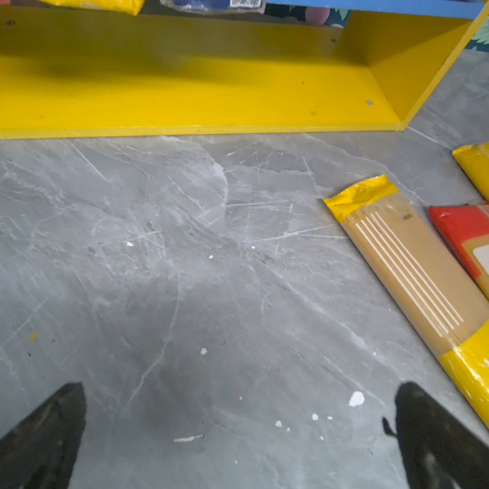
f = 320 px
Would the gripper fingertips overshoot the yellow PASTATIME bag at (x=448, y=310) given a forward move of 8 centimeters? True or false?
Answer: false
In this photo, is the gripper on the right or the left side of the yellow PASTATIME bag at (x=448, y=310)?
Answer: left
